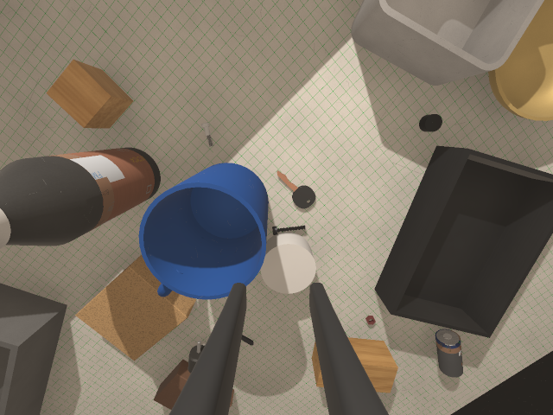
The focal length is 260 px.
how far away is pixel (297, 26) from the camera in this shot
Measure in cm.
24.0

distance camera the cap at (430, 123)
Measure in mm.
254

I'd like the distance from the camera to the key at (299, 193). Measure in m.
0.279

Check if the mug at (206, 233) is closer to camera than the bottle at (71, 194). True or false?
False

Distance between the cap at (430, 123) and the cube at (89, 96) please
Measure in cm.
30.5

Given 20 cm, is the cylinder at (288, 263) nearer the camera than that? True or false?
False

